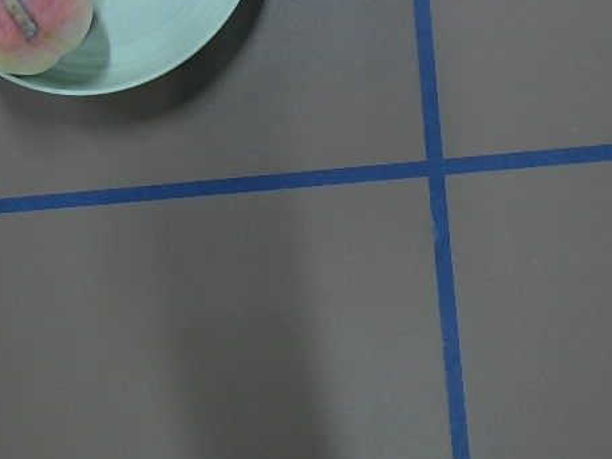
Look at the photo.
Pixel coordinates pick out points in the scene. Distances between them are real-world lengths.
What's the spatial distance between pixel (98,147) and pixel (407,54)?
0.212m.
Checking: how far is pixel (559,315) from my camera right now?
0.391m.
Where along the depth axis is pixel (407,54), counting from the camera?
0.392m.
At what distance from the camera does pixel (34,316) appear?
0.409m.
